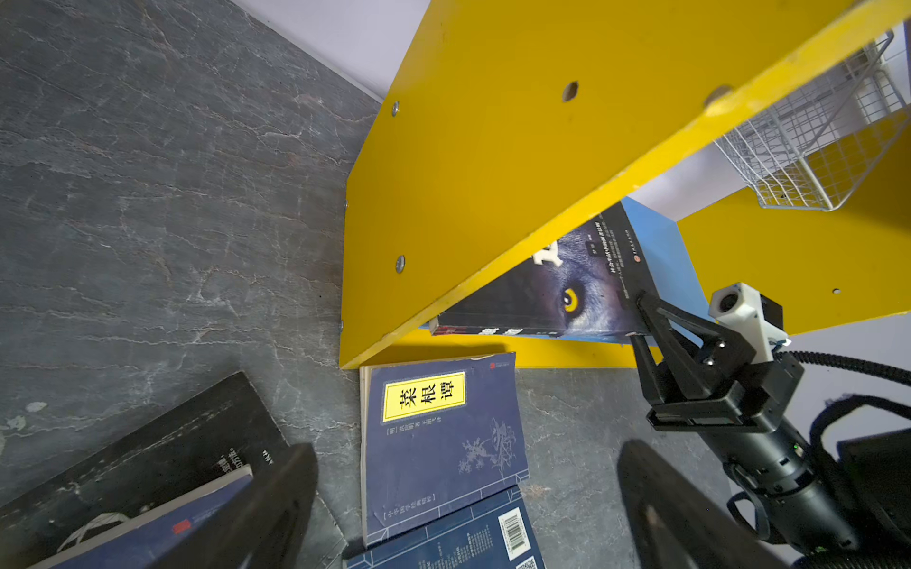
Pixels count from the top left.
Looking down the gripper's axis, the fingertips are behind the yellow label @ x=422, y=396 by 16.0 centimeters.
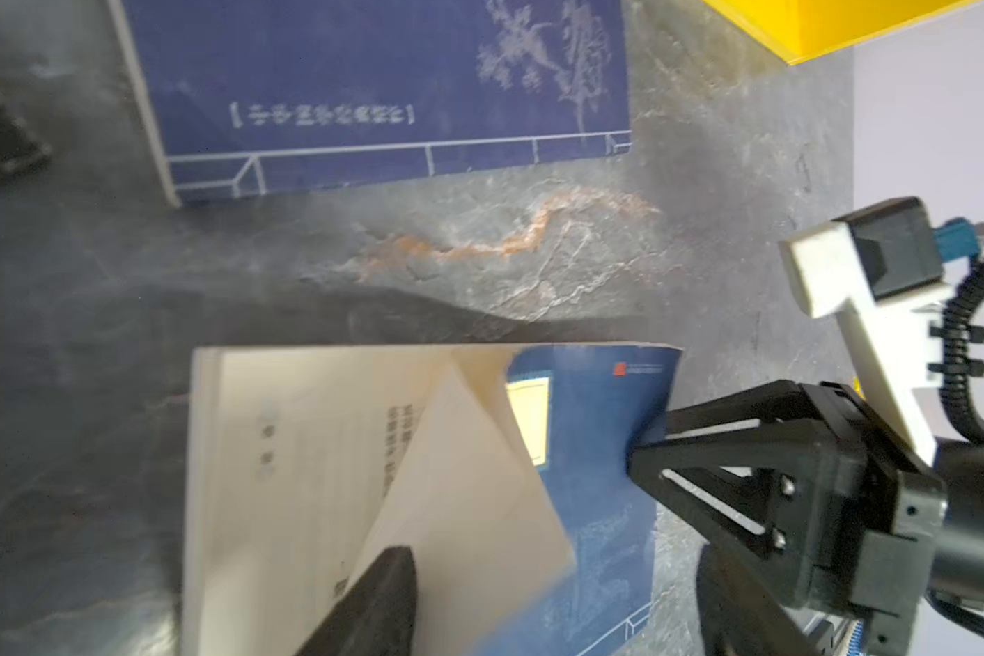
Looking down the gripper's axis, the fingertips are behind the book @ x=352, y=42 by 8.1 centimeters.
